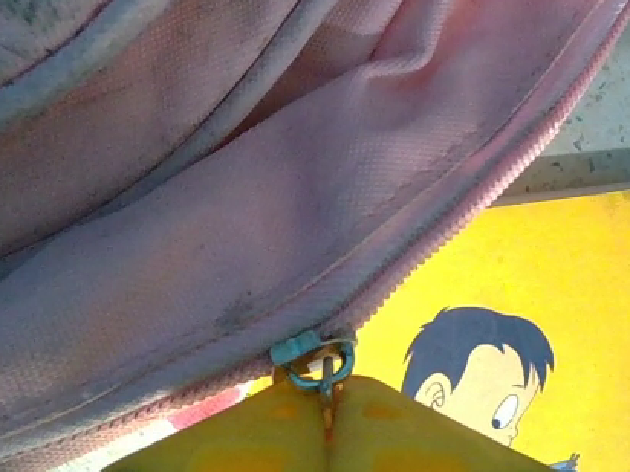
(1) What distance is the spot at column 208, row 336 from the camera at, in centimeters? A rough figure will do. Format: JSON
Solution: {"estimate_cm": 10}
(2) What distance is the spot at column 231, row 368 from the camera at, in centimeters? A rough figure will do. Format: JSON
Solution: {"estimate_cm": 10}
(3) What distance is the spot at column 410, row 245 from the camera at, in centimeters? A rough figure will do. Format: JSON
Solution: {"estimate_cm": 10}
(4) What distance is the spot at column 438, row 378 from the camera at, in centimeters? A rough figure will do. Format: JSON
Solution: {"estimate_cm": 16}
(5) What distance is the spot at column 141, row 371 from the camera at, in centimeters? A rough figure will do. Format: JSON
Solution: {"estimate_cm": 10}
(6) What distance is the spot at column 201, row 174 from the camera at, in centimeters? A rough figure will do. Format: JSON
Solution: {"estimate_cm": 11}
